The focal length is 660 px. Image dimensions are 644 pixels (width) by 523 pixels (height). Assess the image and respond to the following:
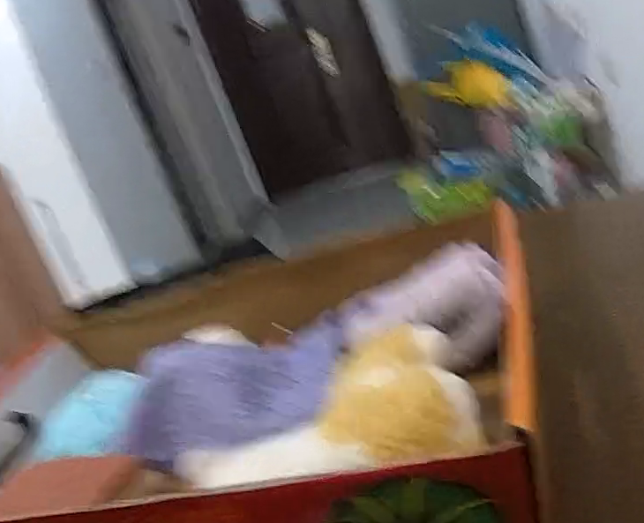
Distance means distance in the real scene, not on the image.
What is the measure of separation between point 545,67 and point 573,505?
2.631 meters

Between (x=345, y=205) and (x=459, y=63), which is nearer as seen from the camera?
(x=459, y=63)

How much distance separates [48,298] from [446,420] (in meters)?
0.523

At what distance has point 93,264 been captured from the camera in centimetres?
289.8

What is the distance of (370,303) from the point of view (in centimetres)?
36.0

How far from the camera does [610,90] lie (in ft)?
5.633

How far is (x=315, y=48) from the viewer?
461.0 centimetres

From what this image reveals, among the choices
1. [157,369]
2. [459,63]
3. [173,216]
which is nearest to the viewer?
[157,369]

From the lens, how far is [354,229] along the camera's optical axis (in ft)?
11.889

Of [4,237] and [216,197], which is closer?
[4,237]

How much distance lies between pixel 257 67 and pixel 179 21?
0.668 m

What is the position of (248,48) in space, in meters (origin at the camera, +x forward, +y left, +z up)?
(4.653, 0.527, 1.600)

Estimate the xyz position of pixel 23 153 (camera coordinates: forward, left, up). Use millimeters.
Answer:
(2740, 1322, 553)

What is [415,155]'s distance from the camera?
4.693 metres

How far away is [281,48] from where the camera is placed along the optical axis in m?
4.629

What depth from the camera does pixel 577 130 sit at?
72.84 inches

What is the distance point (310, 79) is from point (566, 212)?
14.282ft

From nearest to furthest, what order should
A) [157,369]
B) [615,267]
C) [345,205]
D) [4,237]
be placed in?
[157,369]
[615,267]
[4,237]
[345,205]

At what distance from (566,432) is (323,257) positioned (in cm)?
18.7

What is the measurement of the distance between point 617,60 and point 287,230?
273.6 centimetres

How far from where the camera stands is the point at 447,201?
277.6cm

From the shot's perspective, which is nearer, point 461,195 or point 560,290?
point 560,290

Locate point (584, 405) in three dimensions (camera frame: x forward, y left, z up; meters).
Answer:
(0.282, -0.122, -0.062)
